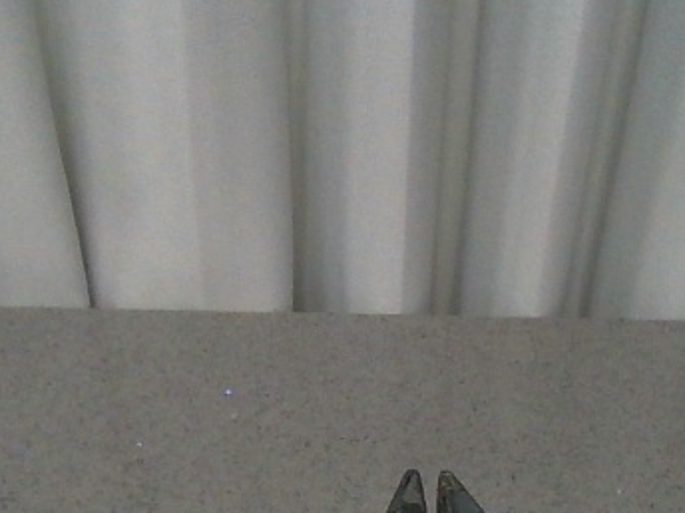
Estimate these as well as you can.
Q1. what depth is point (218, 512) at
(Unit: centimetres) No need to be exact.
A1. 46 cm

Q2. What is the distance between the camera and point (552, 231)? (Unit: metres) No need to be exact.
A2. 0.64 m

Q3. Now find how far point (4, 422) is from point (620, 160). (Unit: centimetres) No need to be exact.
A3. 51 cm

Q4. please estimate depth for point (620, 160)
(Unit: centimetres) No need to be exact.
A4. 65 cm

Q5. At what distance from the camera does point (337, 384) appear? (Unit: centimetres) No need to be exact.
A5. 57 cm

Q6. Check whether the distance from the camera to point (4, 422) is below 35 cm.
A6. No

